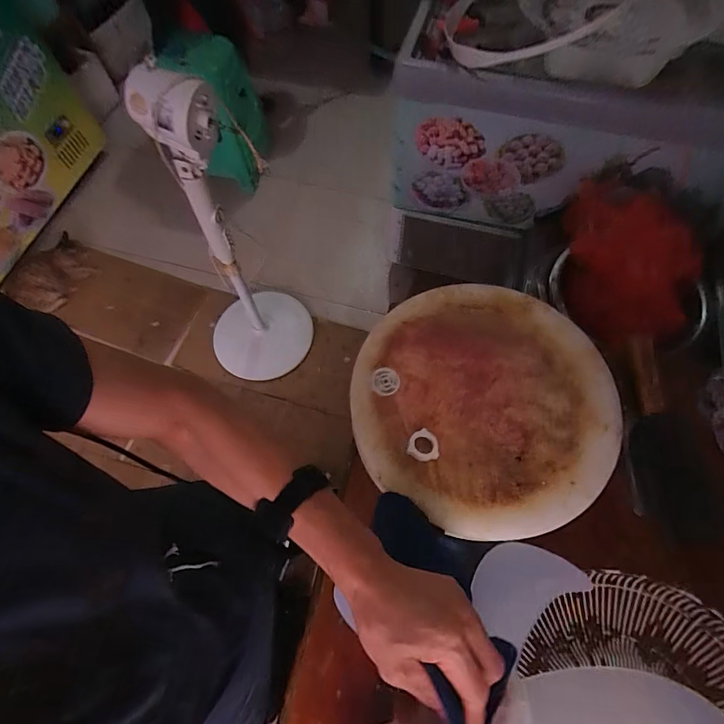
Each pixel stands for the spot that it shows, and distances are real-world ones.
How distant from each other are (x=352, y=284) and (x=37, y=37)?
1.509 meters

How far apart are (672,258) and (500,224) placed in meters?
0.573

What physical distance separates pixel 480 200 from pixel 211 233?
0.806 m

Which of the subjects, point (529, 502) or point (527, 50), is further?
point (527, 50)

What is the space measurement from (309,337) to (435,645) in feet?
4.291

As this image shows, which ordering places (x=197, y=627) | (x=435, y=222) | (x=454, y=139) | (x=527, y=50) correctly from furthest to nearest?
(x=435, y=222) > (x=454, y=139) > (x=527, y=50) > (x=197, y=627)

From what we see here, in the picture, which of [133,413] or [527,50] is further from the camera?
[527,50]

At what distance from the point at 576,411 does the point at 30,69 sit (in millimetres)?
2187

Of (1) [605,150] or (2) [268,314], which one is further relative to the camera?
(2) [268,314]

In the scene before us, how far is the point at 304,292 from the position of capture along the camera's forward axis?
1.711m

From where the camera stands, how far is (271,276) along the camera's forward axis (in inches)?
67.28

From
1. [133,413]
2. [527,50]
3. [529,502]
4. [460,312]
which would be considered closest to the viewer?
[133,413]

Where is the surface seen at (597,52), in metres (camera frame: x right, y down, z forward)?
(0.481, -0.633, 0.842)

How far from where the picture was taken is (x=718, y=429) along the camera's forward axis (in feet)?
2.209

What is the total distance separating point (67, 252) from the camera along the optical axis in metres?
1.560

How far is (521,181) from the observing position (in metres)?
1.163

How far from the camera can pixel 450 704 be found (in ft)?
1.033

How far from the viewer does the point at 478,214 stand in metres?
1.334

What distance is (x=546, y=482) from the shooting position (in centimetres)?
60.3

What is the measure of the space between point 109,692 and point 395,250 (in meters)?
1.542

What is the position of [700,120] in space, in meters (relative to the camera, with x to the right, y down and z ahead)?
(0.756, -0.539, 0.919)

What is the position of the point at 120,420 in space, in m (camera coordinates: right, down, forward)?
(-0.192, 0.046, 0.327)

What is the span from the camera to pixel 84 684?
0.800 feet
